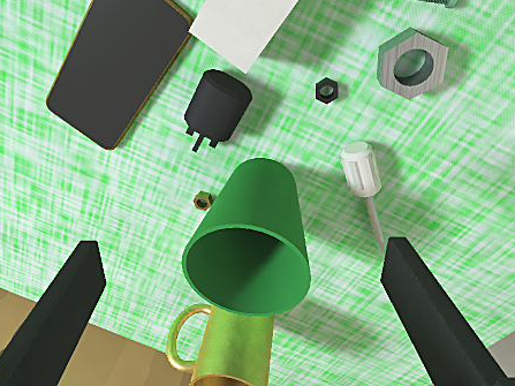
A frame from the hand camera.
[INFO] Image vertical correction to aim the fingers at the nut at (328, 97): Up
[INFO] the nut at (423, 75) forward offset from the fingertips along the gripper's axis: 132 mm
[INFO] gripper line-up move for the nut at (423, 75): 124 mm to the right / 49 mm up
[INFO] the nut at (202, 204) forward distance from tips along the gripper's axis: 186 mm
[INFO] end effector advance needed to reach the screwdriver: 134 mm
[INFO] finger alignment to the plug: 18 mm to the left / 25 mm up
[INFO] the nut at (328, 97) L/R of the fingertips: Right
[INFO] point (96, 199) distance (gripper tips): 276 mm
